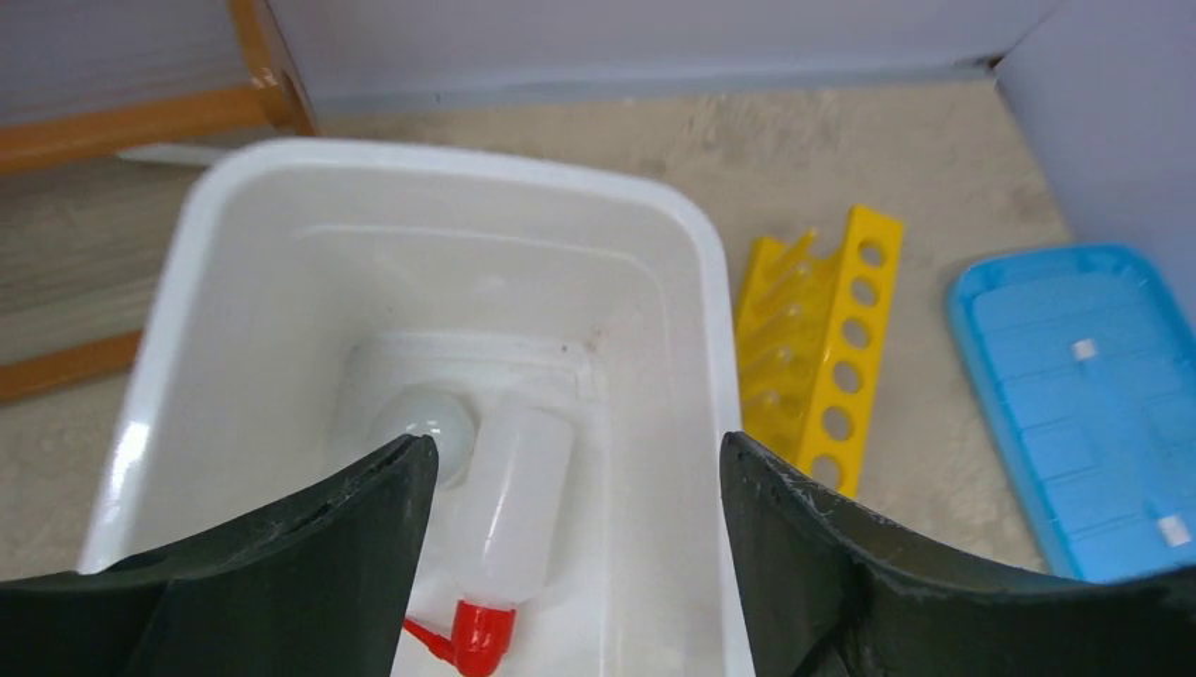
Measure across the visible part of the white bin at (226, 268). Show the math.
Physical span ≈ 23.3 cm
Edges: (123, 408), (738, 408)
Span in the image = 738 − 123 = 615 px
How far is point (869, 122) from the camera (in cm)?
57.8
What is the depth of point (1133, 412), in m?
0.514
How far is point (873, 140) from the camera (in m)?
0.571
